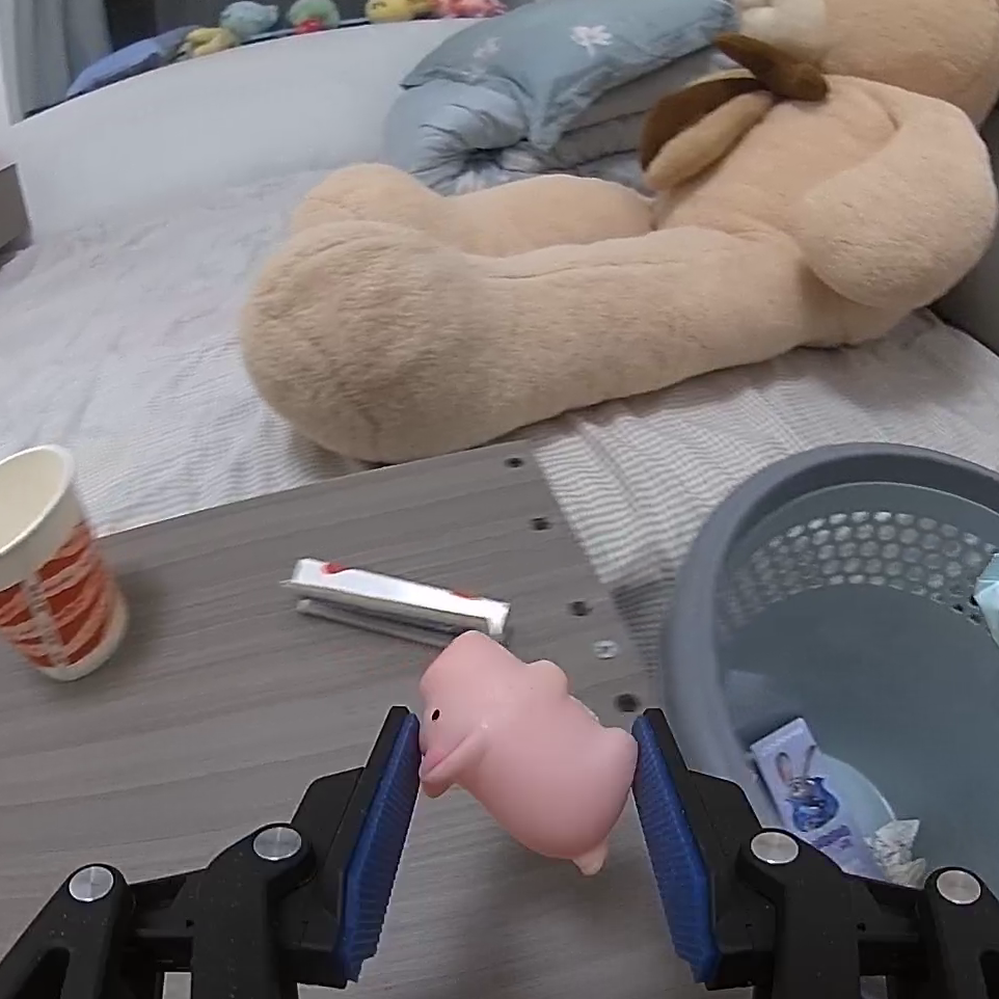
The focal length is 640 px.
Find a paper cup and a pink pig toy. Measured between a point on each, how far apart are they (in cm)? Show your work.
Paper cup: pixel (15, 541), depth: about 16.6 cm
Pink pig toy: pixel (505, 729), depth: about 10.7 cm
Difference across the image: about 17.6 cm
Depth difference = 16.6 - 10.7 = 5.9 cm
Distance = sqrt(difference across the image^2 + depth difference^2) = sqrt(17.6^2 + 5.9^2) = 18.6 cm
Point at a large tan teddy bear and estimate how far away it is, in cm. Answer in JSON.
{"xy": [412, 321], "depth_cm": 36.0}
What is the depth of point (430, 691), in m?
0.116
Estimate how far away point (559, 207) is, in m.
0.659
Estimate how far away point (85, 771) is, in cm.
19.3
